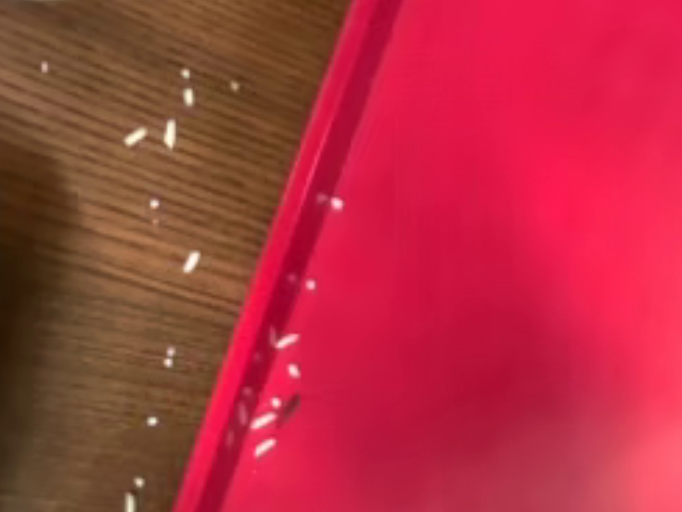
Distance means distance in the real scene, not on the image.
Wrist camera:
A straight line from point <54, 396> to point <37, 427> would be 0.008 meters long.
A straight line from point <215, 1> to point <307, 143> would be 0.037 meters long.
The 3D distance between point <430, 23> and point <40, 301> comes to 0.111 meters.
